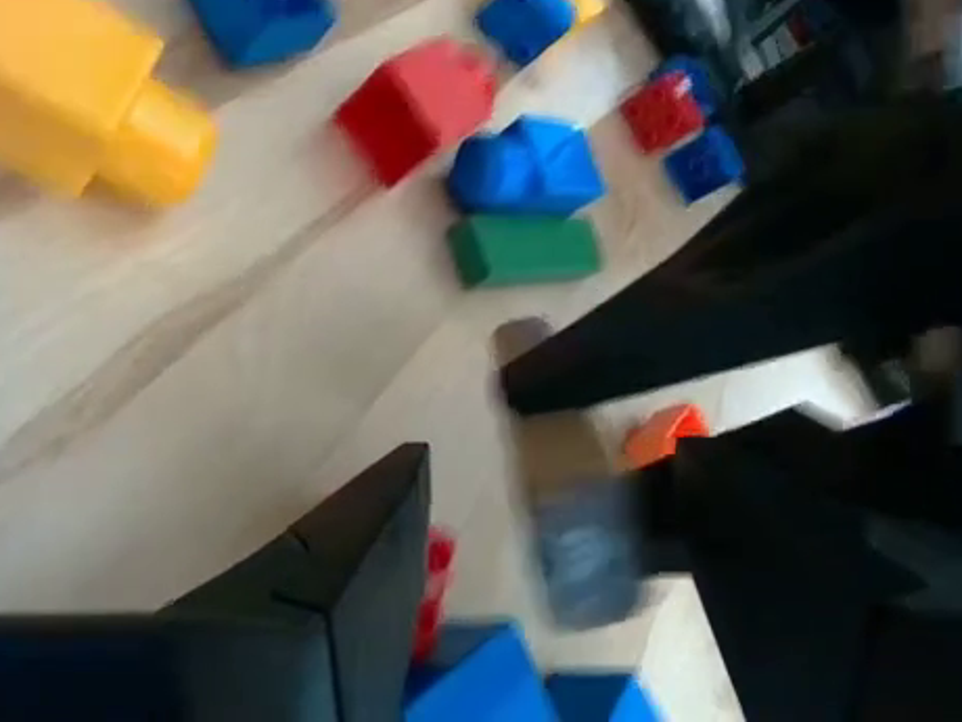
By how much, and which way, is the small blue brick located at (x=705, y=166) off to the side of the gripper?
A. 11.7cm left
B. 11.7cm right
B.
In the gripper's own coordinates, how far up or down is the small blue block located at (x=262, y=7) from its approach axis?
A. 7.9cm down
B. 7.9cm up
B.
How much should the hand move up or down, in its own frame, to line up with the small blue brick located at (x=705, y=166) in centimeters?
1.8cm up.
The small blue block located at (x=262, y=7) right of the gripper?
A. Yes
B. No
B.
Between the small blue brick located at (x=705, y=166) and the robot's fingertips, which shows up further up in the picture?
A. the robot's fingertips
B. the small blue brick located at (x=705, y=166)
B.
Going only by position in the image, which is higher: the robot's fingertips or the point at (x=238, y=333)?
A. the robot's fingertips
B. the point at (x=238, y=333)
B.
